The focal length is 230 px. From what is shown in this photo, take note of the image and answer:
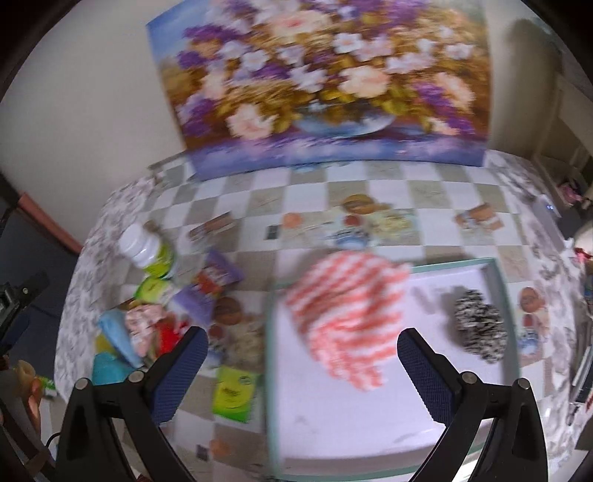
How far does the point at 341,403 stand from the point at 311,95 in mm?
425

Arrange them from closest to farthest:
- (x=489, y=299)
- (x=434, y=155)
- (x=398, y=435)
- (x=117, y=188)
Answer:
(x=398, y=435), (x=489, y=299), (x=434, y=155), (x=117, y=188)

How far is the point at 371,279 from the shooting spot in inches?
9.13

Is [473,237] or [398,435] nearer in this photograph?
[398,435]

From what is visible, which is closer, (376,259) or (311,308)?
(376,259)

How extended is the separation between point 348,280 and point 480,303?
0.163 m

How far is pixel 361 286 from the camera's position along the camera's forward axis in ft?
0.781

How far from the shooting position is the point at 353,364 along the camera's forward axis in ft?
0.694

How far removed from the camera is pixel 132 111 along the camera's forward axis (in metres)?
0.355

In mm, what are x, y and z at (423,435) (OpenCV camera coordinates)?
(136, 194, 170)

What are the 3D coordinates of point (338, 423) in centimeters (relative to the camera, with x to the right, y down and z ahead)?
(4.2, 17.7, 20.0)

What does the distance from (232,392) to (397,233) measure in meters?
0.288

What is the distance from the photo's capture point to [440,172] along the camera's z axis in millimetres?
323

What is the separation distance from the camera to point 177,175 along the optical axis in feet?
1.530

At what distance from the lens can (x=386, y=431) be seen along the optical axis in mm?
184

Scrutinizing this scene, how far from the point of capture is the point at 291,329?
0.850 feet

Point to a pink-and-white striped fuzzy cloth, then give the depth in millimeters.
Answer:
(347, 315), 224 millimeters

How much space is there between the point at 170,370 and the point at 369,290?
8.10 inches
